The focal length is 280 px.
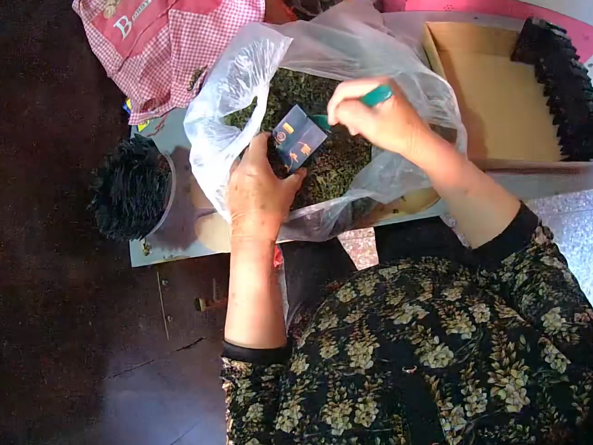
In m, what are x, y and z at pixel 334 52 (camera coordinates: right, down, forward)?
(0.050, -0.254, 0.360)

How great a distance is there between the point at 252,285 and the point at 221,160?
15.1cm

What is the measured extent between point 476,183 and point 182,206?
0.500 m

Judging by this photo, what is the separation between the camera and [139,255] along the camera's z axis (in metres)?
0.543

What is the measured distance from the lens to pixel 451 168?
9.72 inches

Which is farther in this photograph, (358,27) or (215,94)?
(358,27)

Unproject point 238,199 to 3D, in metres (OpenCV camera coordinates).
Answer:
(-0.065, -0.026, 0.310)

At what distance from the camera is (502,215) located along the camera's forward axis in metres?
0.232

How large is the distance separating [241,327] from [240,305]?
27 millimetres

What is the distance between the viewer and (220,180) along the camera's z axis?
1.101 ft

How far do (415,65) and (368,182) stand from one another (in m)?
0.179

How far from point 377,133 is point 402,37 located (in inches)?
12.91

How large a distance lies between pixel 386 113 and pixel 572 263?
128.8 cm

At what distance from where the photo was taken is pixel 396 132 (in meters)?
0.239

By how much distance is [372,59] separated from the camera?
1.130ft

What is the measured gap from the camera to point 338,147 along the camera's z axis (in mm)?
381

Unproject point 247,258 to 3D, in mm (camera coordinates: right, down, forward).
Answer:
(-53, 38, 296)

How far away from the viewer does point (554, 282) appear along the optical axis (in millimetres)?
172

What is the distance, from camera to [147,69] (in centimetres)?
47.6
